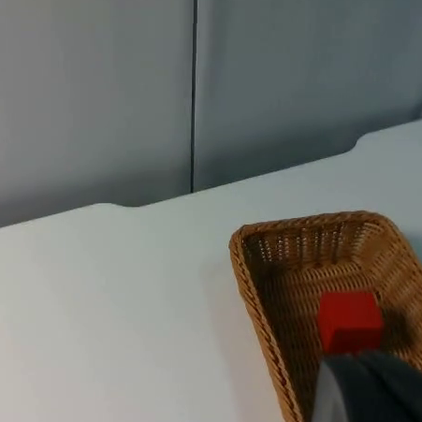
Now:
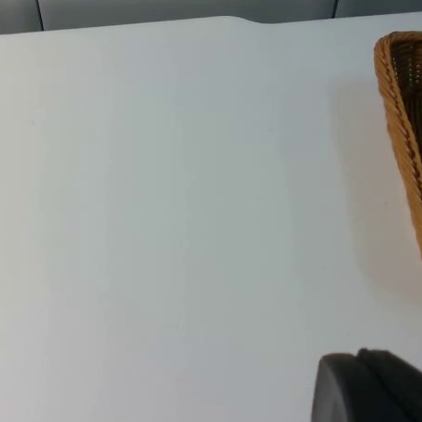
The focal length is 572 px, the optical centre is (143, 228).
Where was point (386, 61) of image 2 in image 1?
[240, 259]
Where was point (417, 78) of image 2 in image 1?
[270, 258]
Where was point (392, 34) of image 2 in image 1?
[241, 229]
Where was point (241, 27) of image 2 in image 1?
[114, 214]
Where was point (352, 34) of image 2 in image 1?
[210, 208]
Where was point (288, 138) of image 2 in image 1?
[172, 334]
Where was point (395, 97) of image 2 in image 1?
[253, 299]
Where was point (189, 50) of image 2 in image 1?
[70, 248]
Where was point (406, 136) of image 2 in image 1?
[268, 340]
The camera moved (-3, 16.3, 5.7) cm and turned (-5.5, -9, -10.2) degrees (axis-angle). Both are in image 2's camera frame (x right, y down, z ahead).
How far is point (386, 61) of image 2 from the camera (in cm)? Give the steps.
In image 1: (240, 259)
Lens distortion: small
Corrected for the turn = (240, 259) rotated by (5.5, 9, 10.2) degrees = (333, 230)
Disparity in y = 230 - 61 = 169 px
Pixels from centre = 230 - 228 = 2 px
Depth = (focal length · move down - pixels from centre · move ahead) / disparity = (572 · 16.3 - 2 · 5.7) / 169 = (9323.6 - 11.4) / 169 = 9312.2 / 169 = 55.1 cm
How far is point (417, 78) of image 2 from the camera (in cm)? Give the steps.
In image 1: (270, 258)
Lens distortion: small
Corrected for the turn = (270, 258) rotated by (5.5, 9, 10.2) degrees = (365, 235)
Disparity in y = 235 - 78 = 157 px
Pixels from centre = 235 - 228 = 7 px
Depth = (focal length · move down - pixels from centre · move ahead) / disparity = (572 · 16.3 - 7 · 5.7) / 157 = (9323.6 - 39.9) / 157 = 9283.7 / 157 = 59.1 cm
